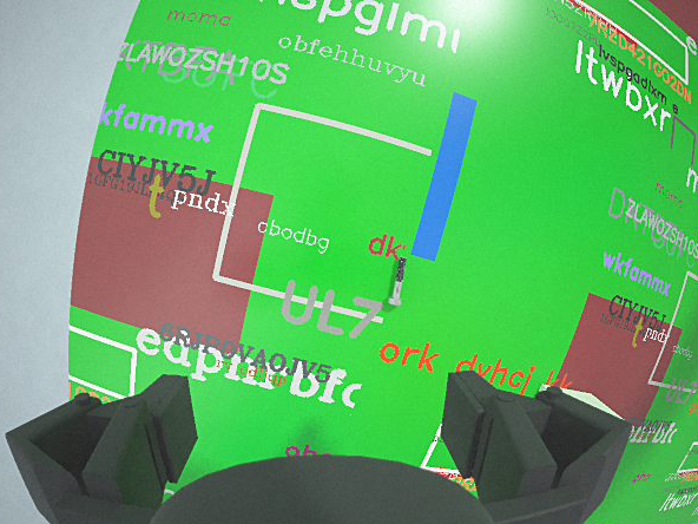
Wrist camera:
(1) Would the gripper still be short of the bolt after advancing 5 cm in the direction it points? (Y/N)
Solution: Y
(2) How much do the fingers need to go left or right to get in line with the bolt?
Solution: right 4.0 cm
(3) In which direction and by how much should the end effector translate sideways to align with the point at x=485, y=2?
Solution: right 9.4 cm
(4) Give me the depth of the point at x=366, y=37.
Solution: 16.7 cm
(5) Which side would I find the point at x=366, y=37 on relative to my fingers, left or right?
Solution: right
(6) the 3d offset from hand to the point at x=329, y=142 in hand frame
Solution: right 0.6 cm / up 9.1 cm / forward 8.9 cm
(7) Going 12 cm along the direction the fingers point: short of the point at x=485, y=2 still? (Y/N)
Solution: N
